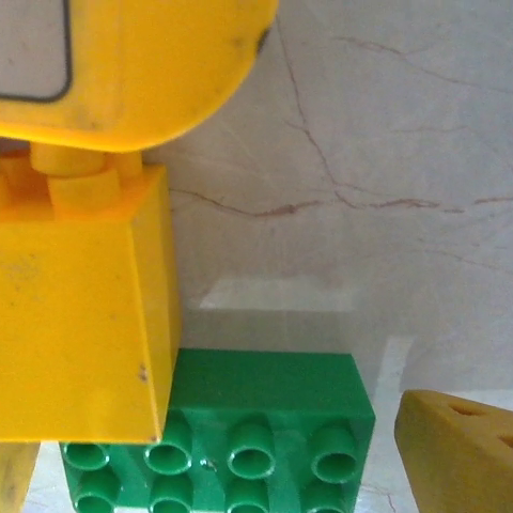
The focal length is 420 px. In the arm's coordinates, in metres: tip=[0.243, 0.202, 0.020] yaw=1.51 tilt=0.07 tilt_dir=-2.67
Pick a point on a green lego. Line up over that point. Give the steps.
Green lego: at (268, 433)
Going straight down, the gripper lands at: (216, 416)
Gap right in the picture ≈ 0.011 m
Gap up in the picture ≈ 0.007 m (as if seen from straight overhead; perspective puts the point's pixel below the landing spot)
Picture right, in the arm's axes = (cos(yaw), sin(yaw)) = (cos(1.51), sin(1.51)) = (0.061, 0.998)
Picture up, in the arm's axes = (-sin(yaw), cos(yaw)) = (-0.998, 0.061)
Move = gap right × picture right + gap up × picture up = 0.011 × (0.061, 0.998) + 0.007 × (-0.998, 0.061) = (-0.006, 0.011) m
New position = tip + move = (0.243, 0.202) + (-0.006, 0.011) = (0.237, 0.213) m
Distance to move = √((-0.006)² + 0.011²) = 0.013 m
Lined up already (within 0.02 m)? 0.013 < 0.02, so yes
